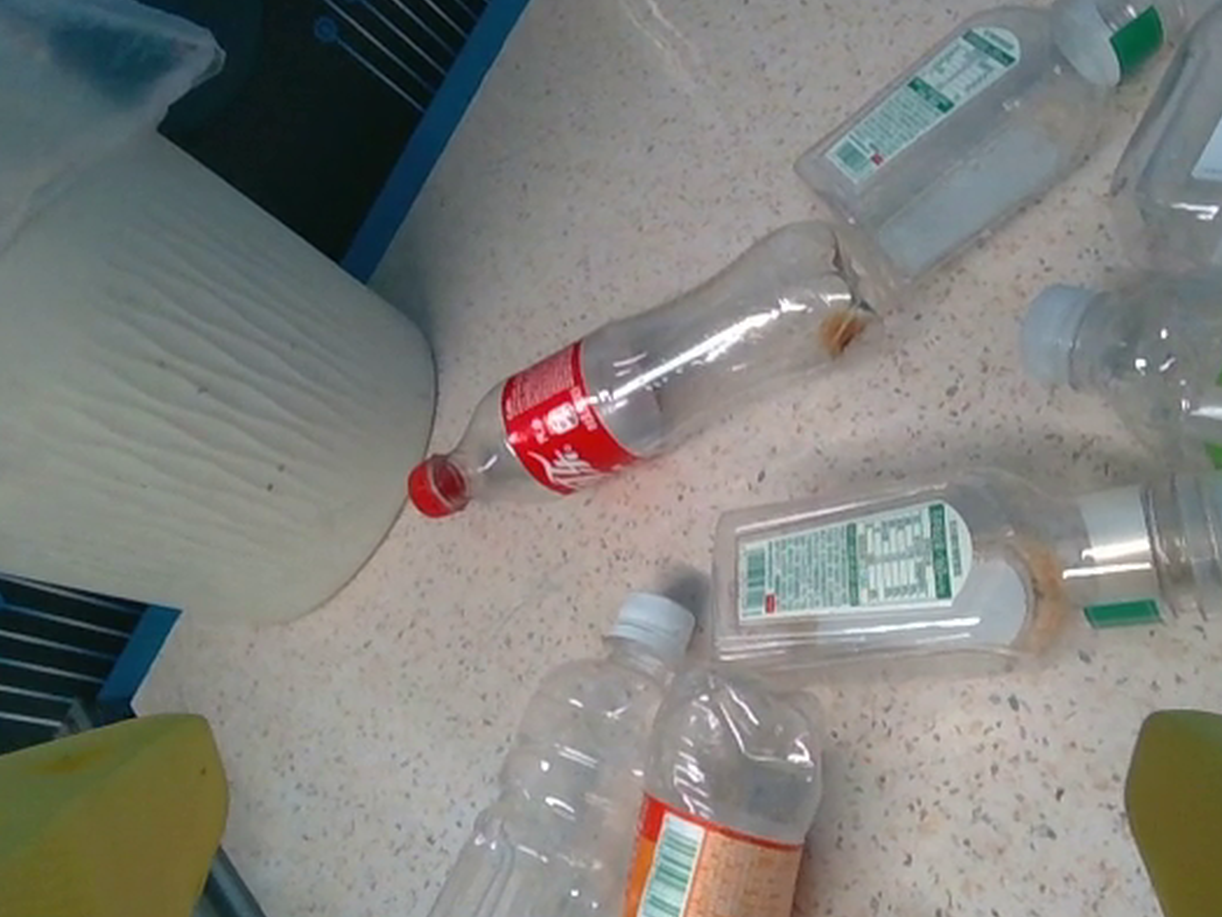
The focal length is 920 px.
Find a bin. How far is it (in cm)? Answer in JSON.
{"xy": [166, 435], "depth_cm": 41.4}
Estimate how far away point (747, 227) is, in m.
0.45
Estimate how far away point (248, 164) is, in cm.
65.5
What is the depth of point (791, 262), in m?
0.35
